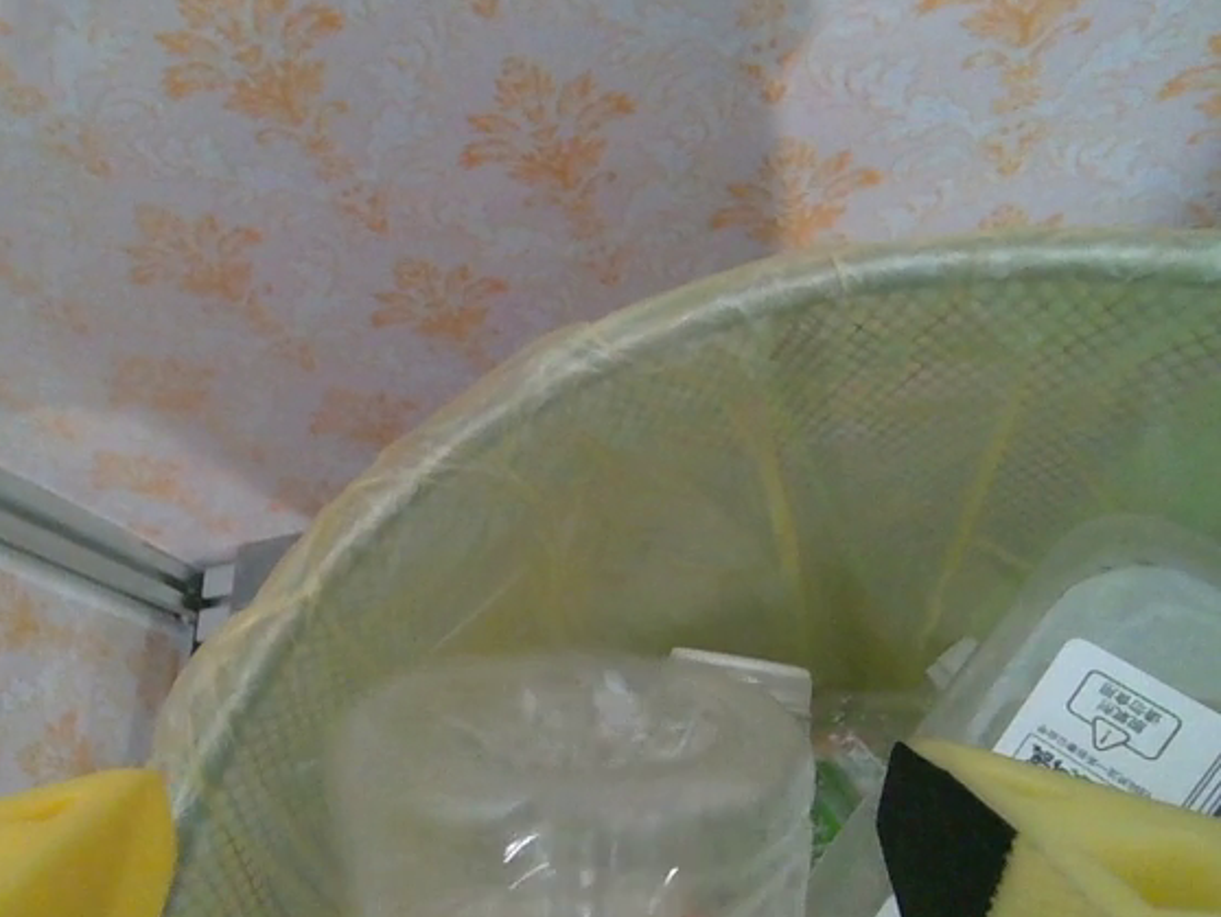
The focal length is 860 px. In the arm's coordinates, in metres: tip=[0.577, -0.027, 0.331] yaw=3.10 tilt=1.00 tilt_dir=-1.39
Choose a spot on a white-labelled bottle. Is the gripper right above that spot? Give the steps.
White-labelled bottle: pixel (1112, 710)
Going straight down, the gripper lands at: (681, 858)
Error right in the picture ≈ 0.075 m
Error up in the picture ≈ 0.018 m
Picture right, in the arm's axes = (cos(yaw), sin(yaw)) = (cos(3.10), sin(3.10)) = (-0.999, 0.042)
Picture up, in the arm's axes = (-sin(yaw), cos(yaw)) = (-0.042, -0.999)
Move = error right × picture right + error up × picture up = 0.075 × (-0.999, 0.042) + 0.018 × (-0.042, -0.999) = (-0.076, -0.015) m
Goal = tip + move = (0.577, -0.027) + (-0.076, -0.015) = (0.501, -0.042) m
Length of the move = √((-0.076)² + (-0.015)²) = 0.077 m
Lined up (within 0.02 m)? 0.077 ≥ 0.02, so no
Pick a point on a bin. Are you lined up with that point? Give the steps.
Bin: pixel (478, 458)
Going straight down, the gripper lands at: (681, 858)
Error right in the picture ≈ -0.020 m
Error up in the picture ≈ 0.063 m
Picture right, in the arm's axes = (cos(yaw), sin(yaw)) = (cos(3.10), sin(3.10)) = (-0.999, 0.042)
Picture up, in the arm's axes = (-sin(yaw), cos(yaw)) = (-0.042, -0.999)
Move = error right × picture right + error up × picture up = -0.020 × (-0.999, 0.042) + 0.063 × (-0.042, -0.999) = (0.017, -0.064) m
Goal = tip + move = (0.577, -0.027) + (0.017, -0.064) = (0.594, -0.091) m
Length of the move = √(0.017² + (-0.064)²) = 0.066 m
Lined up (within 0.02 m)? 0.066 ≥ 0.02, so no
